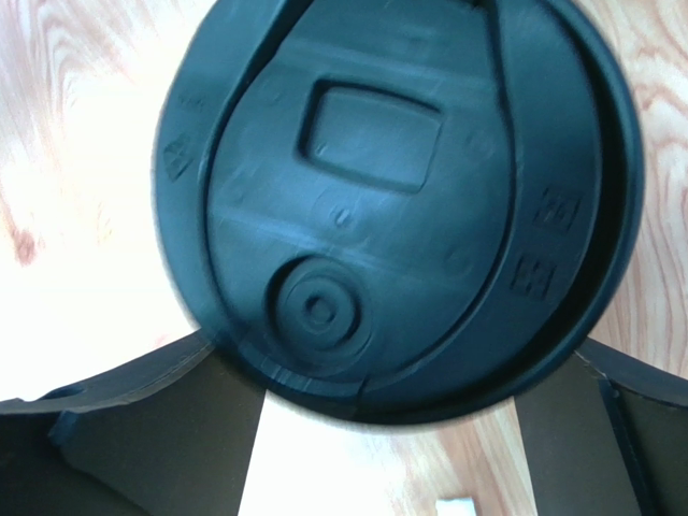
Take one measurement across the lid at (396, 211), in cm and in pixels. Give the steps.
Actual size ≈ 7.6 cm
Opposite edges: (158, 211), (639, 211)
Size in the image = 639 - 158 = 481 px
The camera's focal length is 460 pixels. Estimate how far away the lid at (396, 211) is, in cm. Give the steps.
Depth = focal length × actual size / size in the image = 460 × 7.6 / 481 = 7.3 cm
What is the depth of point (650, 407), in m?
0.07
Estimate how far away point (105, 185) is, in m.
0.20
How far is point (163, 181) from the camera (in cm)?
7.6
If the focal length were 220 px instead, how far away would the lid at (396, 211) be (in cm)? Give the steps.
Depth = focal length × actual size / size in the image = 220 × 7.6 / 481 = 3.5 cm
